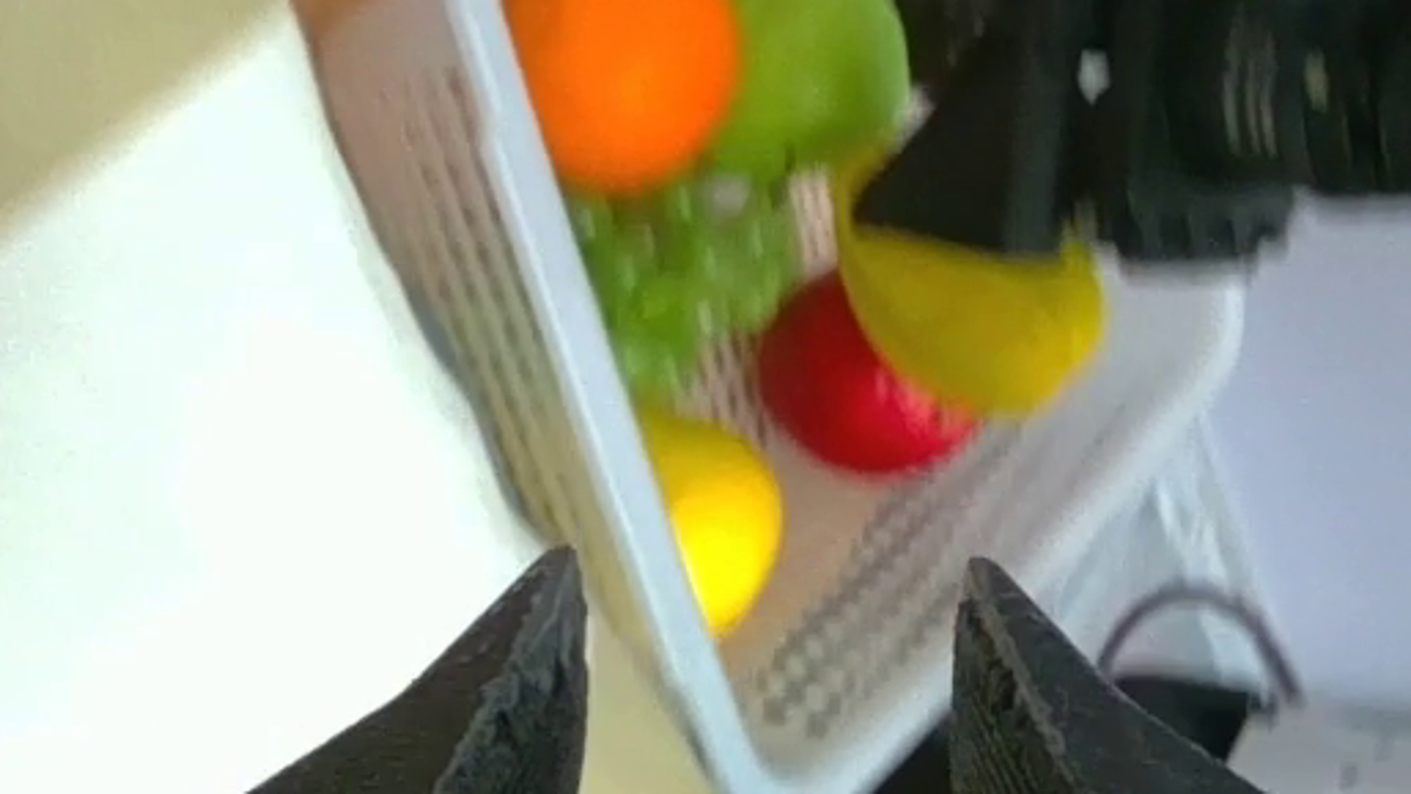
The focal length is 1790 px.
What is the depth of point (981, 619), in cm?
13.2
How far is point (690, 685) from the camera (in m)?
0.420
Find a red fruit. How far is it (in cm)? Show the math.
Pixel: (868, 424)
Opposite edges: (775, 317), (918, 468)
Size in the image = sqrt((918 - 775)^2 + (468 - 317)^2) = 208 px
True size ≈ 6.8 cm
Depth = focal length * true size / size in the image = 1790 * 6.8 / 208 = 58.5 cm
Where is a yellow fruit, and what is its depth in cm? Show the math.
Pixel: (978, 320)
Opposite edges: (838, 248), (1091, 354)
Size in the image = sqrt((1091 - 838)^2 + (354 - 248)^2) = 274 px
True size ≈ 7.7 cm
Depth = focal length * true size / size in the image = 1790 * 7.7 / 274 = 50.3 cm
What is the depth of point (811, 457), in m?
0.587
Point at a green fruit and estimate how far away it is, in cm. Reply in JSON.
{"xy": [819, 100], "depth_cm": 53.3}
